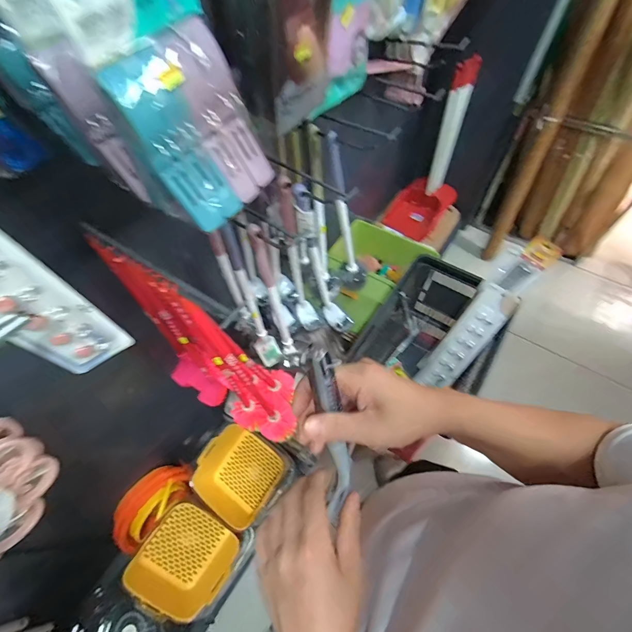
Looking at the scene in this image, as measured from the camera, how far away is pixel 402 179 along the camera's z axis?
1679 mm

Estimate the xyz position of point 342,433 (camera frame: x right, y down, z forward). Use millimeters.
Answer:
(22, 101, 277)

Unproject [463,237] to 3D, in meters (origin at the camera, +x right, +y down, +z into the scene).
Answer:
(0.948, -0.506, 2.074)

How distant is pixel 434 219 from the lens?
1.899 m

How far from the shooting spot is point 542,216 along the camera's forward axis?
78.30 inches

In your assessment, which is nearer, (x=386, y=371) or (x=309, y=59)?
(x=386, y=371)

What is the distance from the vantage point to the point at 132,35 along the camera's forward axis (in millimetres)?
245

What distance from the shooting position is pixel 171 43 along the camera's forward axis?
26.6cm

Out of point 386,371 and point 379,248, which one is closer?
point 386,371

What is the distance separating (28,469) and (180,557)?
0.598m

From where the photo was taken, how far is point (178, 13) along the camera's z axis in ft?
0.869

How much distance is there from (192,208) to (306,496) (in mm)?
304

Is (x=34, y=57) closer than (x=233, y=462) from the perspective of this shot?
Yes

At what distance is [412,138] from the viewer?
4.841 ft

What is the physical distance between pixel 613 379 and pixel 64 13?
218.6 cm

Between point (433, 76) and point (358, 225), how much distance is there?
0.638m

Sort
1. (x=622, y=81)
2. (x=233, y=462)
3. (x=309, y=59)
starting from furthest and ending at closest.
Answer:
(x=622, y=81) > (x=233, y=462) > (x=309, y=59)

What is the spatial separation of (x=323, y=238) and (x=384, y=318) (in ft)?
1.384

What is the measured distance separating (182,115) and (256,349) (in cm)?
70.0

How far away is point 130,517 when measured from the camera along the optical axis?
3.347 feet

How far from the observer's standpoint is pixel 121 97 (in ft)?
0.807

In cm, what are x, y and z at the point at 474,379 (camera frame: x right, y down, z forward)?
(48.5, 19.4, 98.9)

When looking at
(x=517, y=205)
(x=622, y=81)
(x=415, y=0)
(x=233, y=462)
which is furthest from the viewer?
(x=517, y=205)
